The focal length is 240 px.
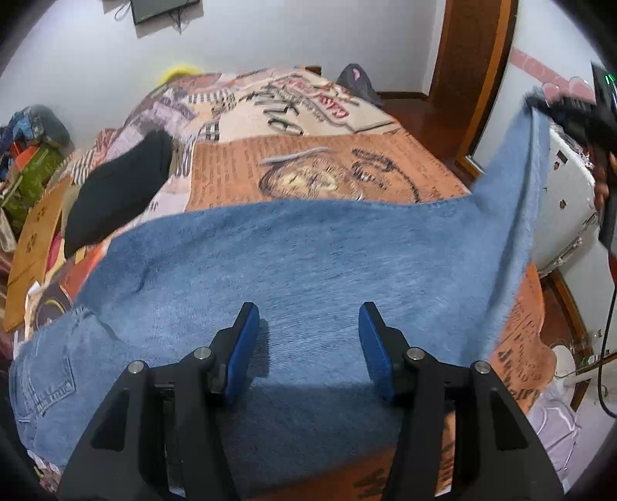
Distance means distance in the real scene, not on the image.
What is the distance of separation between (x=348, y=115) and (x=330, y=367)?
447mm

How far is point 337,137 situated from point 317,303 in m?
0.329

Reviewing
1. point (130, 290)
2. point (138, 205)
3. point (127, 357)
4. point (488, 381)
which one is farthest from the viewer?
point (138, 205)

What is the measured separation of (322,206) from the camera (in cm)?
19.1

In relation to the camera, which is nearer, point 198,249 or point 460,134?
point 198,249

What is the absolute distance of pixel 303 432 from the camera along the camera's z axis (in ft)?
0.289

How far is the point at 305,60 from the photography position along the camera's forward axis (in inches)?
49.41

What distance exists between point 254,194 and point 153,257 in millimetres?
130

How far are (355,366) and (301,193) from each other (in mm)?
186

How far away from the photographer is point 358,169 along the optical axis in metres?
0.326

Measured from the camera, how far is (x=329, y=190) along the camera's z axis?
0.876 feet

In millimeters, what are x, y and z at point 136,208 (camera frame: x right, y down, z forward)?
(-248, -58, 270)

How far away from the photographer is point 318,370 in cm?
11.3

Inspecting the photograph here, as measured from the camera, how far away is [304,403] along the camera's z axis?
100mm

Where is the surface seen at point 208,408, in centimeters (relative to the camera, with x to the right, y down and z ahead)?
(-2.9, 4.7, 5.3)

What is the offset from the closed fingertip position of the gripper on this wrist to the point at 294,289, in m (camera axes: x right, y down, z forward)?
(-0.009, -0.009, 0.019)

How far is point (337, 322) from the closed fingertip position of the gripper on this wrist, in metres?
0.019

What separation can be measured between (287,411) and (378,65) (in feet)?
7.015

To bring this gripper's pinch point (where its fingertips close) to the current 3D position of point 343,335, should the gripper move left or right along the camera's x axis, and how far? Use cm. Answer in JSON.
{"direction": "right", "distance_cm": 2.0}

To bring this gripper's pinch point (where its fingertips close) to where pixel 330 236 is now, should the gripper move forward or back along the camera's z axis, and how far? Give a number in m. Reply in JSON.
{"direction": "forward", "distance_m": 0.048}

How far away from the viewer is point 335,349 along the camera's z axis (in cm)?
12.2

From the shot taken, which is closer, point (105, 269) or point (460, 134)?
point (105, 269)

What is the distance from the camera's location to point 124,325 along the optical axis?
0.128m

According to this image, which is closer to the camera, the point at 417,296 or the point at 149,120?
the point at 417,296

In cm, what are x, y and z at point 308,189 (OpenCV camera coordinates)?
(-0.1, -6.7, 25.9)

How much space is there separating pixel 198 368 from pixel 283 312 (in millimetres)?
75

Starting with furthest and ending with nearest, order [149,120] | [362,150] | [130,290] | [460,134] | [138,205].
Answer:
[460,134]
[149,120]
[362,150]
[138,205]
[130,290]
